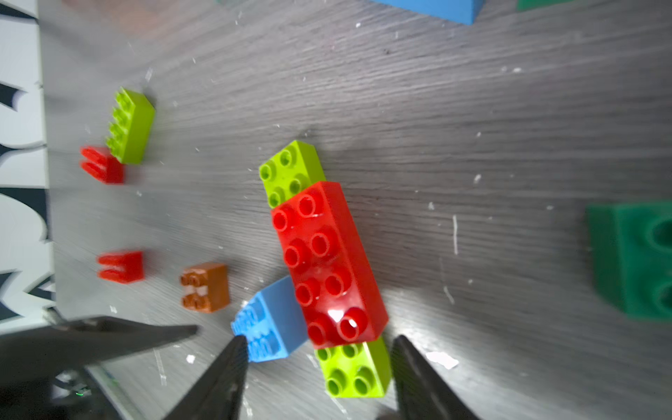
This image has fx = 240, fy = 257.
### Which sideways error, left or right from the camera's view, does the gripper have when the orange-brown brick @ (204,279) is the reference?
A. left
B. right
B

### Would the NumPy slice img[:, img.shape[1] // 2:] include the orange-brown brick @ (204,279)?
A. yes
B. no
B

